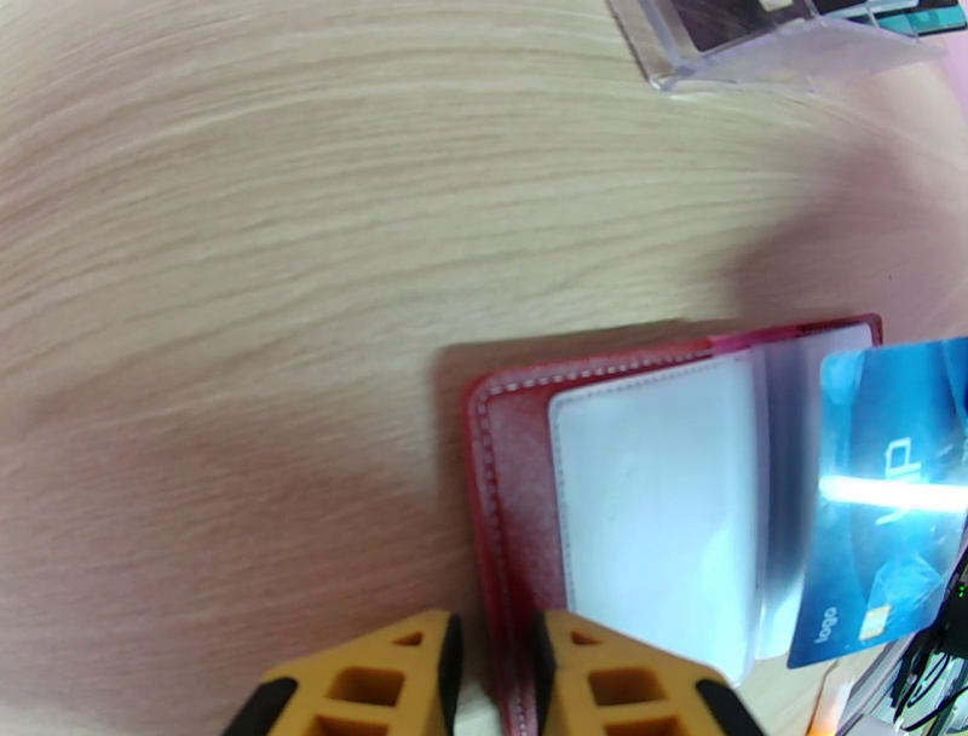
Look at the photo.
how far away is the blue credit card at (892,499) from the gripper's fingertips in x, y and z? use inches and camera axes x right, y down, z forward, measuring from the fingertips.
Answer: (3.6, -0.8, -0.2)
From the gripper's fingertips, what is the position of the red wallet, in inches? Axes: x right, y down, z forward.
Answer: (0.1, -1.4, 0.0)
